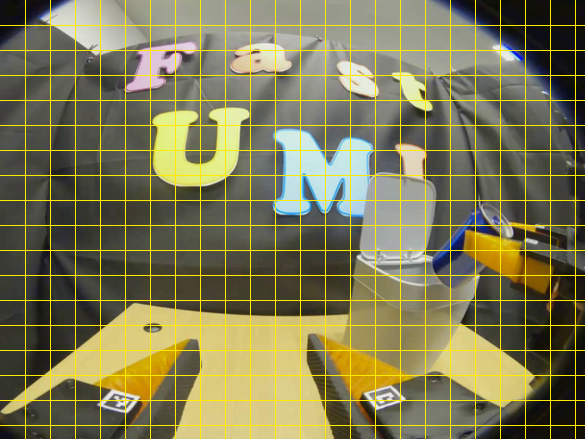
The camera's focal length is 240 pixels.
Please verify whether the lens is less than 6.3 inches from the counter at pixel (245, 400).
nope
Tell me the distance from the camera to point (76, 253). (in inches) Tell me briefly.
The camera is separated from point (76, 253) by 25.0 inches.
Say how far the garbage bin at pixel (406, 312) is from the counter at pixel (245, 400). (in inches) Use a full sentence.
The real-world distance between the garbage bin at pixel (406, 312) and the counter at pixel (245, 400) is approximately 14.5 inches.
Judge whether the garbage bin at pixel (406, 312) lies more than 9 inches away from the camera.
yep
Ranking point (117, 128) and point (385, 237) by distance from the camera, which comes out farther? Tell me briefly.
For point (117, 128) versus point (385, 237), the deeper object is point (117, 128).
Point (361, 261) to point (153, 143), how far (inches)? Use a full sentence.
The segment joining point (361, 261) and point (153, 143) has a length of 30.6 inches.
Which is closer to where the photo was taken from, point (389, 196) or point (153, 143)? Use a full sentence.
Comparing point (389, 196) and point (153, 143), the smaller distance from the camera belongs to point (389, 196).
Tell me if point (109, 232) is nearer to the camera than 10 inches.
nope
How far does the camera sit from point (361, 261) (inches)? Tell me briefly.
The z-distance from the camera to point (361, 261) is 19.2 inches.
